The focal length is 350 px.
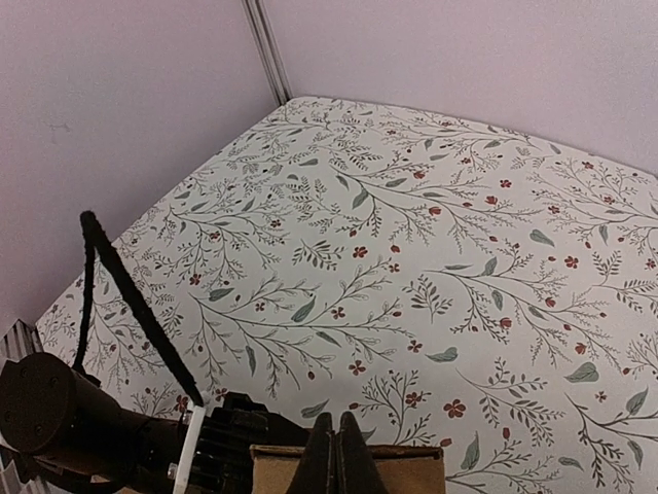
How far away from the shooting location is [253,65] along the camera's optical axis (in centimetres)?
68.6

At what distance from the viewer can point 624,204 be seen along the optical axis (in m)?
0.338

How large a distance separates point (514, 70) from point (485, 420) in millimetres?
457

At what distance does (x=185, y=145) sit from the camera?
0.637 meters

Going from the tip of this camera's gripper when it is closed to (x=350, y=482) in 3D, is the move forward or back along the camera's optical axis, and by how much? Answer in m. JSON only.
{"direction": "back", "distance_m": 0.032}

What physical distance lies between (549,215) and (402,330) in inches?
8.98

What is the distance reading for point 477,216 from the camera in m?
0.385

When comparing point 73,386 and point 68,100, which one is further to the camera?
point 68,100

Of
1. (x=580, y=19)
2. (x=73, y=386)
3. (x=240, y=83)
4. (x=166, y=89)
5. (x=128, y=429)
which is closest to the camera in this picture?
(x=73, y=386)

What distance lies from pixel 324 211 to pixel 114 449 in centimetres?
35.9

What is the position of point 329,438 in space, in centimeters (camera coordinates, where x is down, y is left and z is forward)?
(4.9, 0.0, 7.9)

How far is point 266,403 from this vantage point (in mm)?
291

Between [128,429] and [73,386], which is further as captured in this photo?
[128,429]

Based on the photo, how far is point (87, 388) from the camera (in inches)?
5.66

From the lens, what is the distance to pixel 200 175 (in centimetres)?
59.7

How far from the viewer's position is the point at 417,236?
1.268ft

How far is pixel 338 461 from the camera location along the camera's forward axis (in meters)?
0.070

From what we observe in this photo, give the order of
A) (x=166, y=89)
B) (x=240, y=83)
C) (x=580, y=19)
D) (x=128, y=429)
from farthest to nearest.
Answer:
(x=240, y=83)
(x=166, y=89)
(x=580, y=19)
(x=128, y=429)

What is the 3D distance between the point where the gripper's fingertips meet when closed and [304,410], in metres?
0.209

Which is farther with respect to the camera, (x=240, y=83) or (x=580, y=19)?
(x=240, y=83)

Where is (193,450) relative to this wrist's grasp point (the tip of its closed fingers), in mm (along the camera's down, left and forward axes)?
(20, 49, 10)

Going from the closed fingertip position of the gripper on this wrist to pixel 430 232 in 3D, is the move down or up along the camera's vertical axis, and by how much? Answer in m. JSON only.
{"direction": "up", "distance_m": 0.067}

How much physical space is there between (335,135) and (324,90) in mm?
185

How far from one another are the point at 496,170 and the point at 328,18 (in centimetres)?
40.6

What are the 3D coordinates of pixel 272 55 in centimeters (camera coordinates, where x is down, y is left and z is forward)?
(-41.6, 12.6, 68.7)

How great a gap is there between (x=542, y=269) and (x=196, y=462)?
345 mm

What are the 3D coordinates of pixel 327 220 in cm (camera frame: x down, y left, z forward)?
(-3.0, 0.4, 43.7)
